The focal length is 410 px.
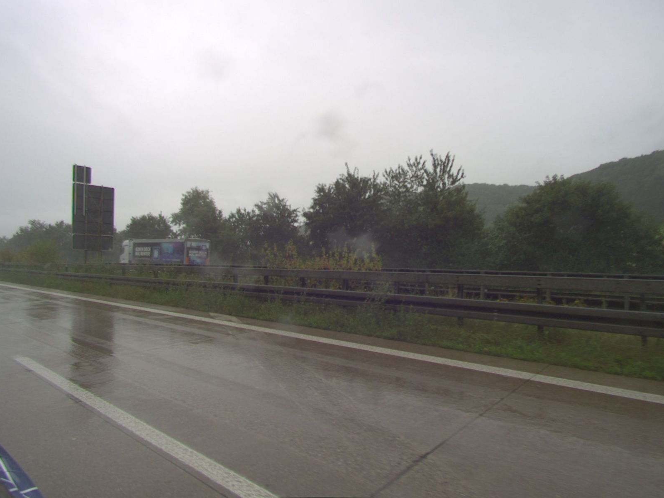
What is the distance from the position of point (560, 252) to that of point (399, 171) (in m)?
15.2

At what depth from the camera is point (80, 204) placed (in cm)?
2082

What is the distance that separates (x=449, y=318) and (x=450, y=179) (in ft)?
101

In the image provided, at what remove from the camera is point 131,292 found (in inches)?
567

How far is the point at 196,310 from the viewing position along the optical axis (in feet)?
37.8

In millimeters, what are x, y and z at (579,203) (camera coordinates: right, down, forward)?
(15580, -2757, 26378)

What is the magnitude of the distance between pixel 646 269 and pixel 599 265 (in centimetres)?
237

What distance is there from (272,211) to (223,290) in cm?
3598

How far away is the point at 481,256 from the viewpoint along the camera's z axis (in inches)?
1256

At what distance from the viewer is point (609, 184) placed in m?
26.2

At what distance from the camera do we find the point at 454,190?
34182 mm

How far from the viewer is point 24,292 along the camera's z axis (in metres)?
18.7

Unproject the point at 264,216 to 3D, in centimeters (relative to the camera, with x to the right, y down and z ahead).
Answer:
(-751, -349, 4576)

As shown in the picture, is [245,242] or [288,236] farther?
[245,242]

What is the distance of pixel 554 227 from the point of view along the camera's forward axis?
28413 mm

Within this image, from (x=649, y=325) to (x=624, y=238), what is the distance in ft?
86.2

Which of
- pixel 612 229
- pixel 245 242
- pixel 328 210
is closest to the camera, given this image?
pixel 612 229

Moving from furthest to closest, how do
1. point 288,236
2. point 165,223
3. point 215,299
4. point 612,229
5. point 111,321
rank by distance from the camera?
point 165,223 > point 288,236 > point 612,229 > point 111,321 > point 215,299

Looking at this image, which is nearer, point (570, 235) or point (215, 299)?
point (215, 299)

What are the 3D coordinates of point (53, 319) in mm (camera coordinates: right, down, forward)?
(-7009, 1735, 10292)

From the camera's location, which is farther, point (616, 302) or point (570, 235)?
point (570, 235)

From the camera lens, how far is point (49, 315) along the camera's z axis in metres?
11.1

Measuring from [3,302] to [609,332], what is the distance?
57.6ft
